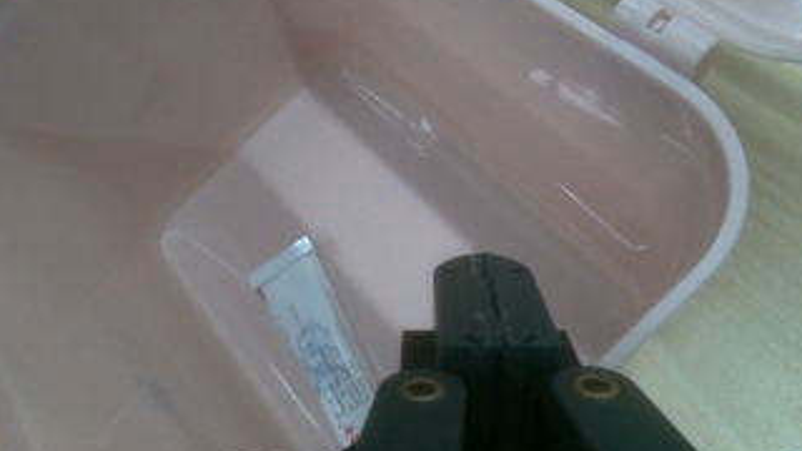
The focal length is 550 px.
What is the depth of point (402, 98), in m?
0.270
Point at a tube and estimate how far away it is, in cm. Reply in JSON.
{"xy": [312, 331], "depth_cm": 24.4}
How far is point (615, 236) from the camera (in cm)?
21.9
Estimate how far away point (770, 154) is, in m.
0.217
